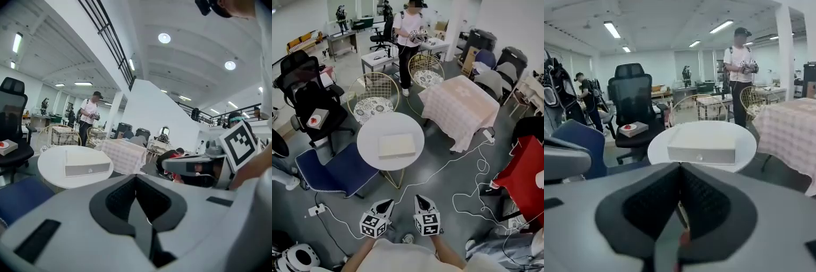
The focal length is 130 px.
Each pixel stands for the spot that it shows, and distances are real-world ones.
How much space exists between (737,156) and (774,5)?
3.307 meters

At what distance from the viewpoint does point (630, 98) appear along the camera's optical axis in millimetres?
1463

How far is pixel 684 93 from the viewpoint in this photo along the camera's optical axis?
159.26 inches

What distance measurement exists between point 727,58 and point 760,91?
1.157 metres

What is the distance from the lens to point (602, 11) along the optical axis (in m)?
1.808

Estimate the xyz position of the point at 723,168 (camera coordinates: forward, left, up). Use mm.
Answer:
(431, -138, -109)

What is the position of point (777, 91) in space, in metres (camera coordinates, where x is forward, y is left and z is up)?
(2.241, -2.021, 0.800)

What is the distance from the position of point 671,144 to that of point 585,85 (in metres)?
2.900

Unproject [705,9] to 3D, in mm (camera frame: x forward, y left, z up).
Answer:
(2016, -562, 2722)

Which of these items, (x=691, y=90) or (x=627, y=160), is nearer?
(x=627, y=160)

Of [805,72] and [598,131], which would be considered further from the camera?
[805,72]

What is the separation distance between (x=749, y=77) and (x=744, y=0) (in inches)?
85.48

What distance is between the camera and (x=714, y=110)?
2107 mm

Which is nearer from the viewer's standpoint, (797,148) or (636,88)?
(797,148)

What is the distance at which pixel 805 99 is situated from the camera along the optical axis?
3.116 ft

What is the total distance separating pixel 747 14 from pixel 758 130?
12.423ft

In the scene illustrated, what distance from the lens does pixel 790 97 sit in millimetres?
2331

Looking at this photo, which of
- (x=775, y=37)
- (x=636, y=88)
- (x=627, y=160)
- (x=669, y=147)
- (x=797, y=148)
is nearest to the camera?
(x=669, y=147)

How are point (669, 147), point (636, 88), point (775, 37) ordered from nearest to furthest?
point (669, 147), point (636, 88), point (775, 37)

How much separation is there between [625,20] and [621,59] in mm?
2289

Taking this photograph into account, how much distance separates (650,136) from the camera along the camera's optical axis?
4.043ft

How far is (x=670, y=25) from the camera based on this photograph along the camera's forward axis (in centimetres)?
324.2

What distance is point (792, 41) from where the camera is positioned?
1.783 meters
